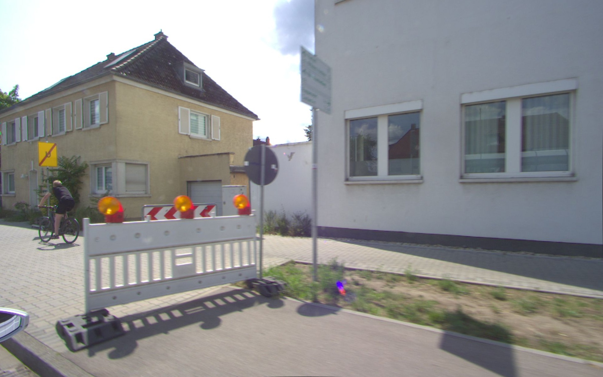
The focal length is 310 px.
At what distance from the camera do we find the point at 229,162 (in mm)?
13841

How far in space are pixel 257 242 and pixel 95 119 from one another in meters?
14.0

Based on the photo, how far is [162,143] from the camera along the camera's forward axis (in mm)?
14701

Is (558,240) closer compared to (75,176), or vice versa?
(558,240)

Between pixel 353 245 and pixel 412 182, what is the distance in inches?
79.7

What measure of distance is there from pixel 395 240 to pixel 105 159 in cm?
1255

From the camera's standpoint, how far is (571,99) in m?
6.20

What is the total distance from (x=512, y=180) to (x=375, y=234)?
3.12m

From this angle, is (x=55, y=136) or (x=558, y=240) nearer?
(x=558, y=240)

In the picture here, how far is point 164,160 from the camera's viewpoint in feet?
48.5

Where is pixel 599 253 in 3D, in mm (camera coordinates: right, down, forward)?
(5484, 1045, 5675)

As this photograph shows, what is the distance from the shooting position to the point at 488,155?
6.73 meters

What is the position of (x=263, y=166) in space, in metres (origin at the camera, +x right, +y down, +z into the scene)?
(-0.59, -0.41, 4.66)

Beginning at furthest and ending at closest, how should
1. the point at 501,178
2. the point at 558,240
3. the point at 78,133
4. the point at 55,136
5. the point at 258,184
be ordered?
the point at 55,136
the point at 78,133
the point at 501,178
the point at 558,240
the point at 258,184

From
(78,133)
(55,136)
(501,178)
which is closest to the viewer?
(501,178)

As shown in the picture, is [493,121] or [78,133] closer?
[493,121]

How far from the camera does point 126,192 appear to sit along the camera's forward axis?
1330 cm

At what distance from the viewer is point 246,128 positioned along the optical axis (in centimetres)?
1993

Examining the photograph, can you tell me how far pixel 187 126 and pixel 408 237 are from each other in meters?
12.7

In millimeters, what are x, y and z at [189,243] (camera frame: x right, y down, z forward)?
(-1479, 616, 4053)

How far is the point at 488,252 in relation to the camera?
6449 millimetres

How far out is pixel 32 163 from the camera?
17.3 m

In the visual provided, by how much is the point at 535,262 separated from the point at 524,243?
75cm
